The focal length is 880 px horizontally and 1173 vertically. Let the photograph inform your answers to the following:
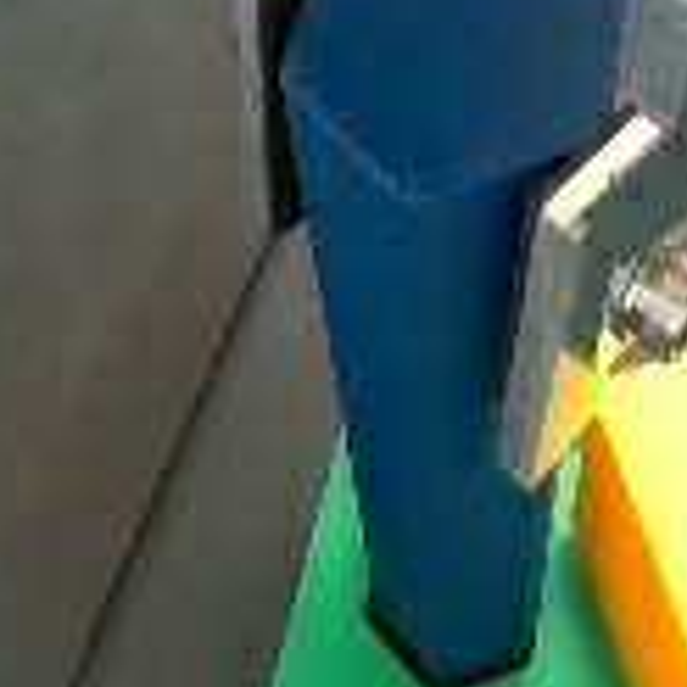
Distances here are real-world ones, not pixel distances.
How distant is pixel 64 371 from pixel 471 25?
217mm

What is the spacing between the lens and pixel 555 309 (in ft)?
0.37

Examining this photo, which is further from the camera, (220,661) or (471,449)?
(220,661)

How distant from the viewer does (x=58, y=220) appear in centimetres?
32.0

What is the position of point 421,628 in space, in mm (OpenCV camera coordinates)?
(18, 50, 202)

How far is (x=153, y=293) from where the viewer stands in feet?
1.12

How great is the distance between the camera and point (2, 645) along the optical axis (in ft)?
0.90

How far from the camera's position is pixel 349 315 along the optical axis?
0.15 meters

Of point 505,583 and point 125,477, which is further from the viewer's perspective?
point 125,477

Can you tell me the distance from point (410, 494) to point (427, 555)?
0.59 inches

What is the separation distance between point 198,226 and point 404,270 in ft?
0.82

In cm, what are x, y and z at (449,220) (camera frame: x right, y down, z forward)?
(1.4, -1.2, 11.9)

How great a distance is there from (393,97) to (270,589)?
20.6 centimetres

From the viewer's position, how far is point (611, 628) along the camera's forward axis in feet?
0.72

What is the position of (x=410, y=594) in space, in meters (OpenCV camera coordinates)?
(0.015, 0.043, 0.197)

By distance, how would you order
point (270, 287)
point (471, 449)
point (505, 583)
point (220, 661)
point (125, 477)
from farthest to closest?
1. point (270, 287)
2. point (125, 477)
3. point (220, 661)
4. point (505, 583)
5. point (471, 449)

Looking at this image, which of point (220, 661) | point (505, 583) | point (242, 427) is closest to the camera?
point (505, 583)

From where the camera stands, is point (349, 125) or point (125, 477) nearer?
point (349, 125)

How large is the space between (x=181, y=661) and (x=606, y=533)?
0.15 metres

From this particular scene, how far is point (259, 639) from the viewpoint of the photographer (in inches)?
11.70

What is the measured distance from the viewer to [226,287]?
0.37 meters

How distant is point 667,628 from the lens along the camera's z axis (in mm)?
185

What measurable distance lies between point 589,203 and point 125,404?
0.802 ft
